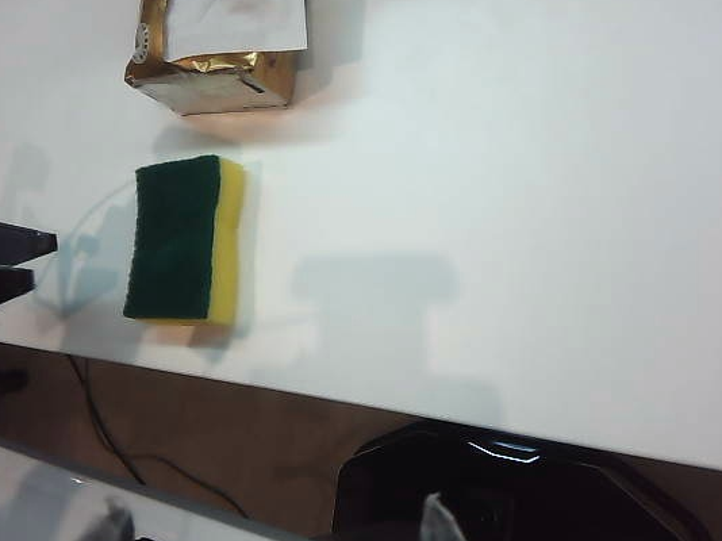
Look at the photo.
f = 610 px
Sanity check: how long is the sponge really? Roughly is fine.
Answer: 10 centimetres.
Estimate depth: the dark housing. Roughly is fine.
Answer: 92 centimetres.
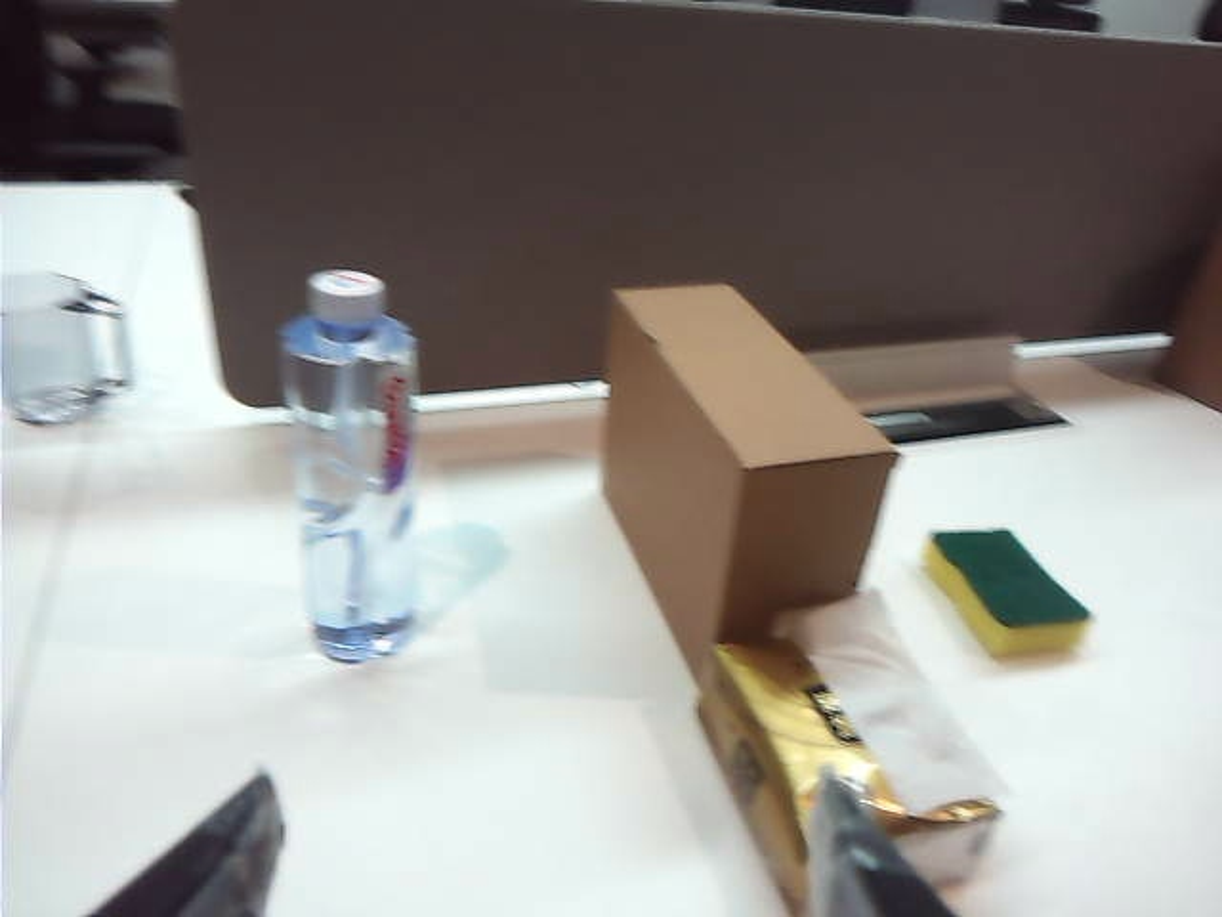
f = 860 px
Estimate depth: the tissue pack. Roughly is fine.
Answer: 43 centimetres.
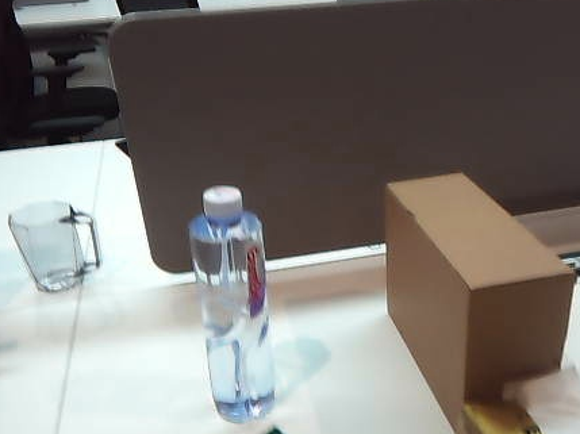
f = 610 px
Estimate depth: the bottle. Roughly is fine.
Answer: 55 centimetres.
